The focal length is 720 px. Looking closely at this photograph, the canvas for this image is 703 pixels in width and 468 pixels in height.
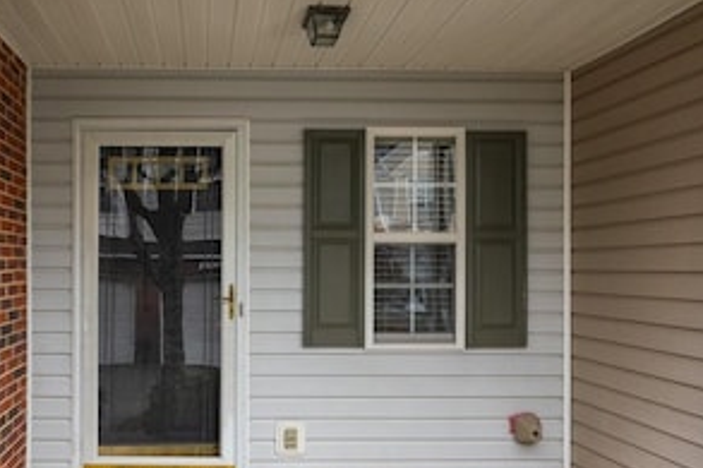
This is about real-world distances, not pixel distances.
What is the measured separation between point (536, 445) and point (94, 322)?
274cm

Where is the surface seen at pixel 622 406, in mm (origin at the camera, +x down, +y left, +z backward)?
(919, -1377, -4118)

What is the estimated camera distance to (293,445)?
426 centimetres

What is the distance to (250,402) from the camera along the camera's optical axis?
4.21 meters

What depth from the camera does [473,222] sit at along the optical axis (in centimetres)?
456

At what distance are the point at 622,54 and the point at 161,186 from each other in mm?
2590

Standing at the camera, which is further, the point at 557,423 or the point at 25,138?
the point at 557,423

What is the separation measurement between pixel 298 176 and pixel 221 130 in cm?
53

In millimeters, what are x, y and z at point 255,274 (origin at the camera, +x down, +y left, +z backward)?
(245, 589, -4273)

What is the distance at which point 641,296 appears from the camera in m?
3.97

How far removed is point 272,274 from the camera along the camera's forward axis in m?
4.29

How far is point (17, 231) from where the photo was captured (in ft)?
12.4

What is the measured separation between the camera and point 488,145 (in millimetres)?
4585

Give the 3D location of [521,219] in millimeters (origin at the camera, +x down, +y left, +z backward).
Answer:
(-76, -972, -4632)

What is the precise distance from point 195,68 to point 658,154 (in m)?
2.45

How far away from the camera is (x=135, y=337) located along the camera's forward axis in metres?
4.13

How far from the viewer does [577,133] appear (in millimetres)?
4623

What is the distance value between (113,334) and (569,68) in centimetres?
311

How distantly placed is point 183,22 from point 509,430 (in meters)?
3.00
